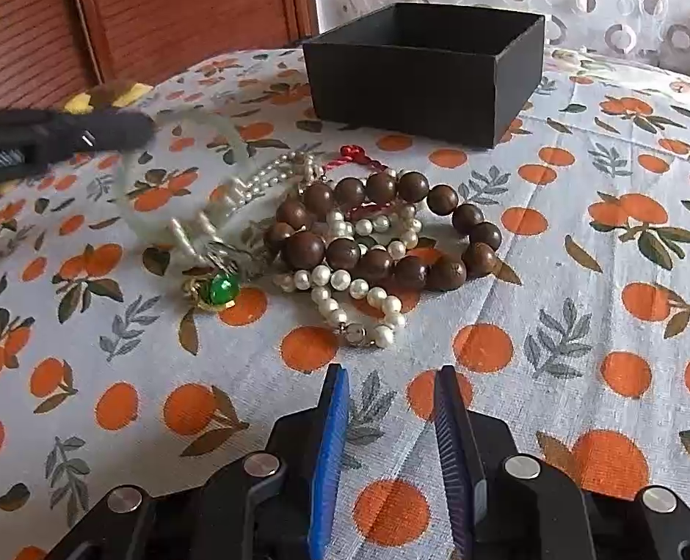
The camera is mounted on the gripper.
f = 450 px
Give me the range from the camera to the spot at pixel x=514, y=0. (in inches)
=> I'd estimate 65.6 inches.
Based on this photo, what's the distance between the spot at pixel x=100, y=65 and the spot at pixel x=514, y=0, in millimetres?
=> Estimated: 1761 millimetres.
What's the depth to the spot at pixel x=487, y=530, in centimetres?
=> 6.6 centimetres from the camera.
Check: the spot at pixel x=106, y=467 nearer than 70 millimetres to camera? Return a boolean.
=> False
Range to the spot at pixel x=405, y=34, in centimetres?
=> Maybe 33.0 centimetres.
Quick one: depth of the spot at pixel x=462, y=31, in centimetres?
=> Depth: 30.3 centimetres.
